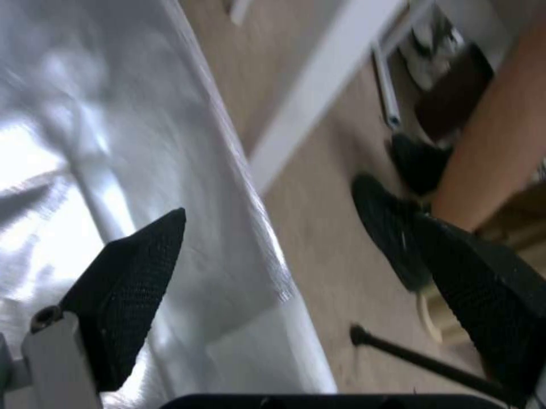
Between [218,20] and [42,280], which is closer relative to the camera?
[42,280]

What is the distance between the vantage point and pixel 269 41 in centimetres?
76.1

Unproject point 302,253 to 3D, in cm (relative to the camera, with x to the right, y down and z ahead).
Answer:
(5.5, 6.6, 52.7)

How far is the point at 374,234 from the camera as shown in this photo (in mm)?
666

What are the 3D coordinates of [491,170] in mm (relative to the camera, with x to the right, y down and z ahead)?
(409, -52, 511)

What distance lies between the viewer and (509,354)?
7.6 cm

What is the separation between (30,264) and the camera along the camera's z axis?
0.294m

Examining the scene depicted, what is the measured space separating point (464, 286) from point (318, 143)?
2.076 feet

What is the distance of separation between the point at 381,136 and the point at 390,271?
0.401 m

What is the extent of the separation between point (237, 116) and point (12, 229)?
0.386m

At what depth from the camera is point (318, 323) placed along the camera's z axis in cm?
48.7

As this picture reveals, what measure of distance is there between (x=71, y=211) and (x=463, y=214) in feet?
2.226

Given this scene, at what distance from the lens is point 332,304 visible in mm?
520

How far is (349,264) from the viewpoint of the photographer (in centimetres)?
58.9

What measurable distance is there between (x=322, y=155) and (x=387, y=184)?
0.863 ft

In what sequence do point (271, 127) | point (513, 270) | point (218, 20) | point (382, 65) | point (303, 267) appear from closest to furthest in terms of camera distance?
point (513, 270) → point (271, 127) → point (303, 267) → point (218, 20) → point (382, 65)

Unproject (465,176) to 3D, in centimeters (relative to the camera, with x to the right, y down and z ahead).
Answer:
(38.7, -4.7, 55.1)

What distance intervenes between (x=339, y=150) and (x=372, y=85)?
0.415m

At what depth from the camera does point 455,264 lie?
9.4 centimetres

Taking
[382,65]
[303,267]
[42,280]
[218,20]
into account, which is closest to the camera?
[42,280]

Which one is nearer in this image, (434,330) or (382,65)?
(434,330)

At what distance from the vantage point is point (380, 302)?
0.603 m

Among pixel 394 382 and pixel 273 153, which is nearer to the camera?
pixel 273 153
